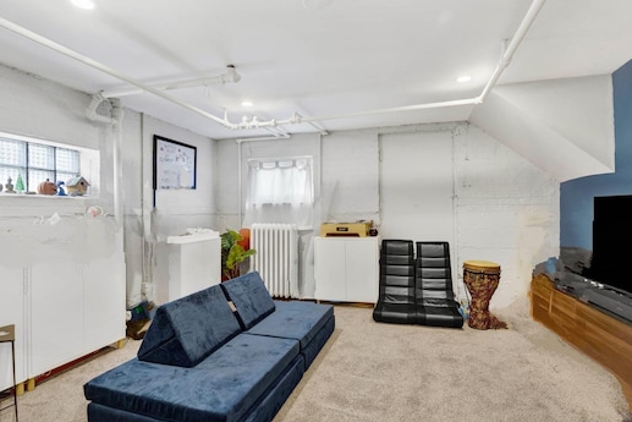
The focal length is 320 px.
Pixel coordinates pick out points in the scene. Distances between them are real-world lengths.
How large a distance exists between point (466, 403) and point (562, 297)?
178cm

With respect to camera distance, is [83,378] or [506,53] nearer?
[506,53]

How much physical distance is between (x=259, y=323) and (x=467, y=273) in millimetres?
2493

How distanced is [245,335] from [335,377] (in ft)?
2.69

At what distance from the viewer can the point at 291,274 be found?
4913 millimetres

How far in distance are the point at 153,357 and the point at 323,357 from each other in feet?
4.70

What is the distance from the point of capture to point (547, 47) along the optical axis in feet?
7.74

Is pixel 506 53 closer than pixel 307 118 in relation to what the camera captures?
Yes

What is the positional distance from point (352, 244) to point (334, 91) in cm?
211

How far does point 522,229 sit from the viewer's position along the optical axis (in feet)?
13.7

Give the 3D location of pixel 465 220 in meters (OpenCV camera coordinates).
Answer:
(2.08, 0.14, 4.44)

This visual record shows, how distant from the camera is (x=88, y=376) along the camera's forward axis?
9.13ft

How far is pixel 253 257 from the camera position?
5074mm

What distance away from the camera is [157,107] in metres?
3.77

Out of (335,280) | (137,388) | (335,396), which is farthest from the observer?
(335,280)

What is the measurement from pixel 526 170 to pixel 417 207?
57.6 inches

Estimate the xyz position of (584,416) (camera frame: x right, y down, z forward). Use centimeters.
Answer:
(176, 134, 206)

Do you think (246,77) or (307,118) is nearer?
(246,77)

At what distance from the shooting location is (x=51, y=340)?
2756 mm

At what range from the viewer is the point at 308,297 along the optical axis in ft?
16.4

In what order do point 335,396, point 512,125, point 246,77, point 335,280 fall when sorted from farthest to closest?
1. point 335,280
2. point 512,125
3. point 246,77
4. point 335,396

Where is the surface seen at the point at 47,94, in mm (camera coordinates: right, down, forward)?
(-2380, -1029, 2925)

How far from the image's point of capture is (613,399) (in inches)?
87.4
